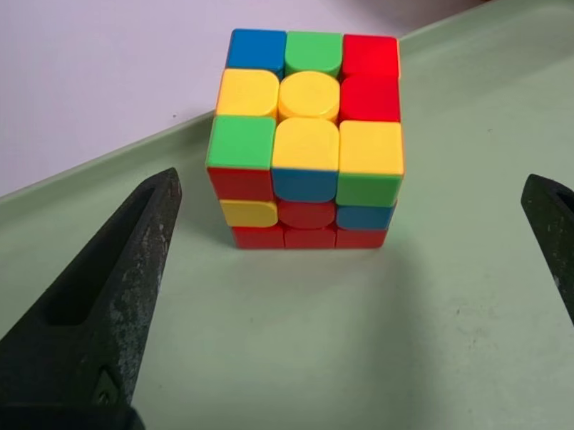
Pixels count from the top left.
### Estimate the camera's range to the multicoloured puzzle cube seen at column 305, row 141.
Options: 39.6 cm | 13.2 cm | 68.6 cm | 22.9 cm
13.2 cm

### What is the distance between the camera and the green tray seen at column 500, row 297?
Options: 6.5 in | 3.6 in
6.5 in

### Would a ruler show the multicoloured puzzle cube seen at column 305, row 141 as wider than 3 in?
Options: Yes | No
No

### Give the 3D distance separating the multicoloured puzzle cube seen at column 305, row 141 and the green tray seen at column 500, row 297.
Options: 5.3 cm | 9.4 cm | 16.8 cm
9.4 cm

